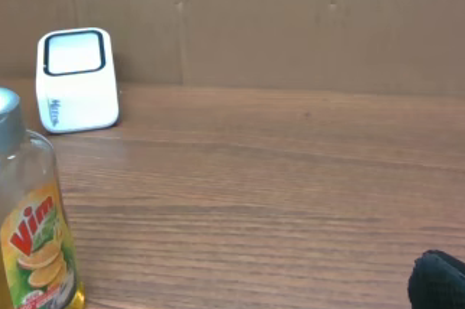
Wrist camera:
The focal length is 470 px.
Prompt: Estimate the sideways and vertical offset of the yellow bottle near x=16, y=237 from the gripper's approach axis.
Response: 9.3 centimeters to the left, 10.0 centimeters down

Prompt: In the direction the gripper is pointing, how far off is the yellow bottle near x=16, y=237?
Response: 12.5 centimeters

